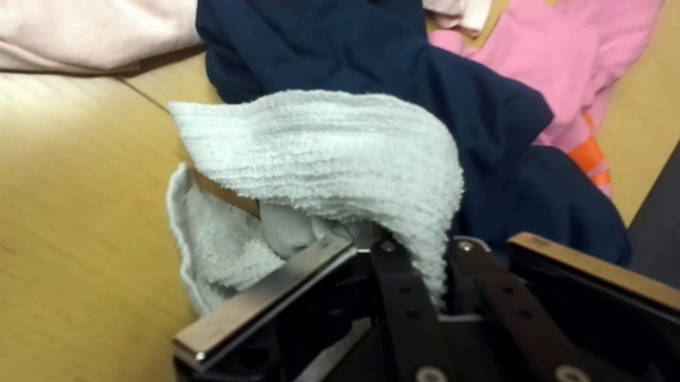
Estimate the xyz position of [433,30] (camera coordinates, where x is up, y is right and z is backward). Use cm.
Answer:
(10.8, 6.2, -26.0)

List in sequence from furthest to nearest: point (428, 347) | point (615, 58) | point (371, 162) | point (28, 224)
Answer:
point (615, 58)
point (28, 224)
point (371, 162)
point (428, 347)

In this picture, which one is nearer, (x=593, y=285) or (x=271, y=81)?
(x=593, y=285)

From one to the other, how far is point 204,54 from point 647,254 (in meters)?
0.378

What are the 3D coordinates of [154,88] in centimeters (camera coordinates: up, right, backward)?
(6.0, -10.7, -22.5)

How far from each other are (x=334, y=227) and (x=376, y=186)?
0.090ft

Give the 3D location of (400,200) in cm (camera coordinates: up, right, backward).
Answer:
(-0.3, 2.0, -12.9)

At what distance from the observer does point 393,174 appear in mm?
133

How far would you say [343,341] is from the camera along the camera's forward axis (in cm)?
12.0

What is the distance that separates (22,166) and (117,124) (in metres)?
0.052

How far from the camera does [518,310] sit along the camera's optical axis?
0.095 m

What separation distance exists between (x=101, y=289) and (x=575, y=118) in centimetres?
32.5

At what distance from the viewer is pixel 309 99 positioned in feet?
0.465

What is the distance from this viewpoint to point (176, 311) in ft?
0.796

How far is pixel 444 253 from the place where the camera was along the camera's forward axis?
0.130 meters

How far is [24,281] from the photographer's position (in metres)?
0.217

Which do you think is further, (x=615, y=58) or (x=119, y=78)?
(x=615, y=58)

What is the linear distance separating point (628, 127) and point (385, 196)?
1.029 ft

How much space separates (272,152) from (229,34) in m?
0.086

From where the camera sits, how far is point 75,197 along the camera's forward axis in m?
0.219

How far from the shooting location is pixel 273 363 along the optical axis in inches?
3.28

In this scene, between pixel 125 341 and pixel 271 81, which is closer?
pixel 271 81

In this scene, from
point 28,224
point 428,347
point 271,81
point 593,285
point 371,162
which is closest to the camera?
point 428,347
